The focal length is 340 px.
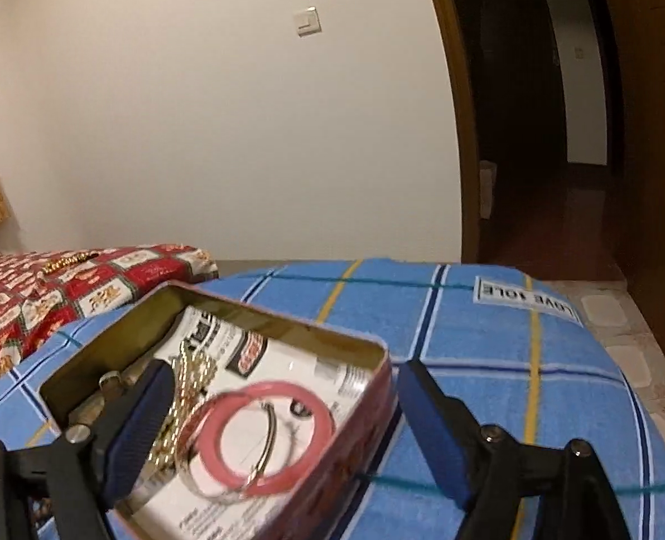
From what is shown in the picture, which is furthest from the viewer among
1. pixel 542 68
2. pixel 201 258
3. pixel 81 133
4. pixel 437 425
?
pixel 542 68

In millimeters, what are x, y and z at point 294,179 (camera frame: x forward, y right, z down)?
(1271, -141, -348)

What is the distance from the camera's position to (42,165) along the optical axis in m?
1.57

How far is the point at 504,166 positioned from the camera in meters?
2.32

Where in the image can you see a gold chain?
(65,262)

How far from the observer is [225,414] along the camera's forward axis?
0.19 meters

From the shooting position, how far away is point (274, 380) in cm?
21.3

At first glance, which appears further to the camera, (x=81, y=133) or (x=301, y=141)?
(x=81, y=133)

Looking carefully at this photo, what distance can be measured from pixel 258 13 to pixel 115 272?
1.05 metres

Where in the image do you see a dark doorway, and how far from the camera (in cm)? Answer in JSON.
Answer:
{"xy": [533, 117], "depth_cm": 205.7}

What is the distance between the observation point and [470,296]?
0.790 ft

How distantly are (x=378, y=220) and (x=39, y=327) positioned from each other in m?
1.13

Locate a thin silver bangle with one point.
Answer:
(262,443)

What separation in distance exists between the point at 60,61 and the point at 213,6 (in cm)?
106.8

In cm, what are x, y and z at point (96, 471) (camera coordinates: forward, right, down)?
(5.4, -5.1, 4.6)

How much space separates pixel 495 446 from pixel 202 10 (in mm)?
1462

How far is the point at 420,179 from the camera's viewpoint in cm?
114.8

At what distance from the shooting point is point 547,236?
158.9 cm

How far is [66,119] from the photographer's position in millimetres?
1361

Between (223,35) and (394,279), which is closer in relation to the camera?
(394,279)
